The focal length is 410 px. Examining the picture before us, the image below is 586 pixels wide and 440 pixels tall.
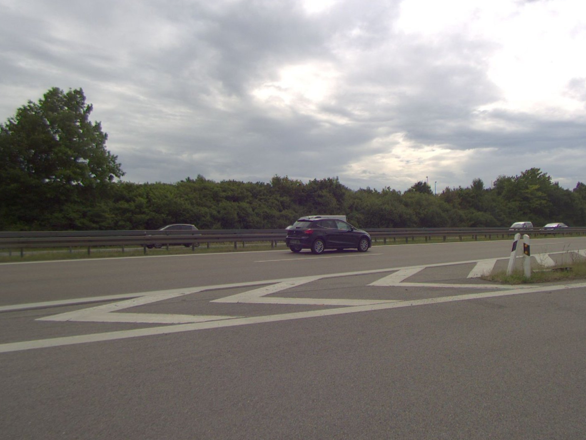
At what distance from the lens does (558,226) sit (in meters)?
38.7

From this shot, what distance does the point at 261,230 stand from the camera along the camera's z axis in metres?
15.2

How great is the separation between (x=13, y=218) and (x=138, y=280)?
2818 cm

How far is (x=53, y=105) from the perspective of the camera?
33311 millimetres

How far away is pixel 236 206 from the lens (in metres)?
39.4

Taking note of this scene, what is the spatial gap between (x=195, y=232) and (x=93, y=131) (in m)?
22.1

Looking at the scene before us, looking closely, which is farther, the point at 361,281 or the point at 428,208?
the point at 428,208

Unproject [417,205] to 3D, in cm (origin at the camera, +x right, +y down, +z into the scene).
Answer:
(1818, -204, 5927)

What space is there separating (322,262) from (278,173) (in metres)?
37.3

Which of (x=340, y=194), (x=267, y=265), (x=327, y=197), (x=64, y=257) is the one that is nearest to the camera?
(x=267, y=265)

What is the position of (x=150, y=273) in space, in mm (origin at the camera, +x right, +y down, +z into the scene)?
(-3346, 1207, 9768)

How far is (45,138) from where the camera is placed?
104ft

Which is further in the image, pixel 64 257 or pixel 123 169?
pixel 123 169

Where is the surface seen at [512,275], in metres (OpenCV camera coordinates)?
(5.13, 1.24, 9.44)

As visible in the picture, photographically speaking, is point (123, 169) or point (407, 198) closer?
point (123, 169)

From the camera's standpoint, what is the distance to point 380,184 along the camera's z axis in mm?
67283

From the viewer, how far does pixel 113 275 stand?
963 cm

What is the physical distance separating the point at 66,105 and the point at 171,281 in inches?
1236

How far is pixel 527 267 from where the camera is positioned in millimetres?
10102

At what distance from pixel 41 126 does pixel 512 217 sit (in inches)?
2743

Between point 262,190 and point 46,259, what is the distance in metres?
33.2

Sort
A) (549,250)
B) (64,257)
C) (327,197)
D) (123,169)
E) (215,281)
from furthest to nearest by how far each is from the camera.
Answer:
(327,197), (123,169), (549,250), (64,257), (215,281)

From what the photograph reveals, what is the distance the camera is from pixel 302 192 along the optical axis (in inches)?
1947
